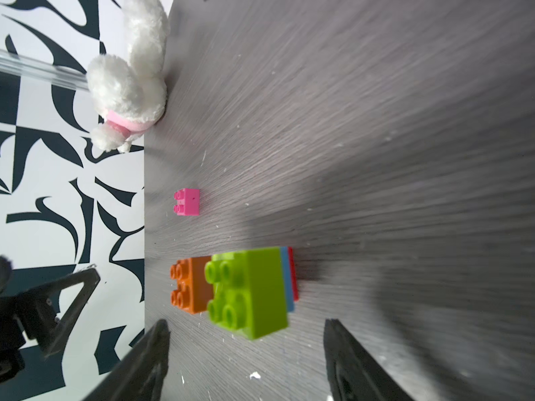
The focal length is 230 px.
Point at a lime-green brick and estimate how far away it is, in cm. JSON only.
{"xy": [247, 306], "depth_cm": 9.3}
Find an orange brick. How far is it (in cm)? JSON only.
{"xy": [191, 297], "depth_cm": 13.6}
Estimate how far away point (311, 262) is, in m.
0.133
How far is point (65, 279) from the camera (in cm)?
22.4
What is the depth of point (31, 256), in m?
0.535
